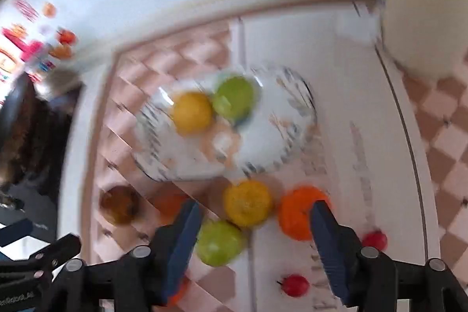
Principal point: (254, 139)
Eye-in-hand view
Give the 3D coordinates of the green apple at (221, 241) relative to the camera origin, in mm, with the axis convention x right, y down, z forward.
(-36, 110, 251)
